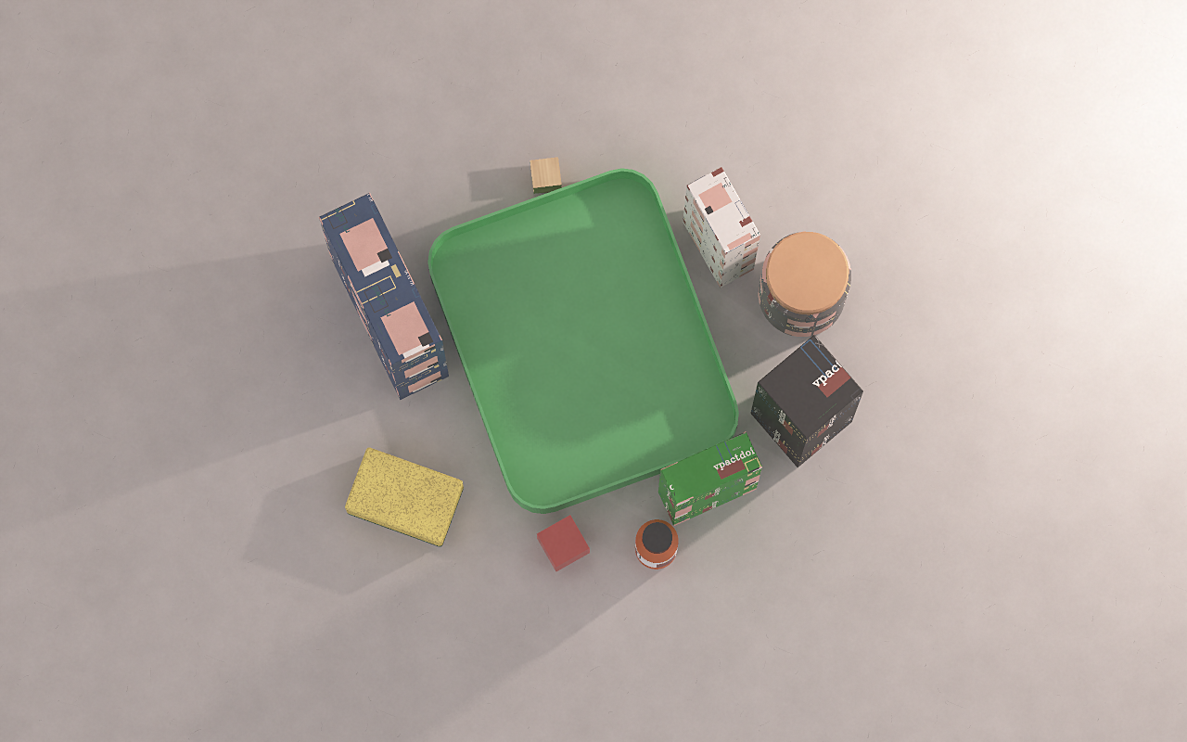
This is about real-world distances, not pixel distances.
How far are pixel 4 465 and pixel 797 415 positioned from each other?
2.695ft

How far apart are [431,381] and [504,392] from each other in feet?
0.250

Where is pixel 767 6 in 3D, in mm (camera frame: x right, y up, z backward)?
(179, 376, -4700)

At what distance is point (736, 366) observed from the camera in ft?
15.220

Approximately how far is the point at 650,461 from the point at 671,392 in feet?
0.242

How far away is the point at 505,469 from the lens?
4.618m

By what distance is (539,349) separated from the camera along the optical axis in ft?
15.219

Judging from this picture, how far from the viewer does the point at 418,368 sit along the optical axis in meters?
4.510

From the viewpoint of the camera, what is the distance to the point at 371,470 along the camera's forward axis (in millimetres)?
4582

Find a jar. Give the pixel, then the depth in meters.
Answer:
(804, 284), 4.523 meters

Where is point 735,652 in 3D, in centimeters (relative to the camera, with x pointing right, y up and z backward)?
(14.3, -28.4, -459.1)

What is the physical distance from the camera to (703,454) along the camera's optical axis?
4.460 metres

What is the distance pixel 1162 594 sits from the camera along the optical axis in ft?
15.097

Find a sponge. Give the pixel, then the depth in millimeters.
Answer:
(404, 496), 4578 millimeters

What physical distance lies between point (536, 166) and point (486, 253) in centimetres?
10.3

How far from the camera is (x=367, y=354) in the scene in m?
4.641
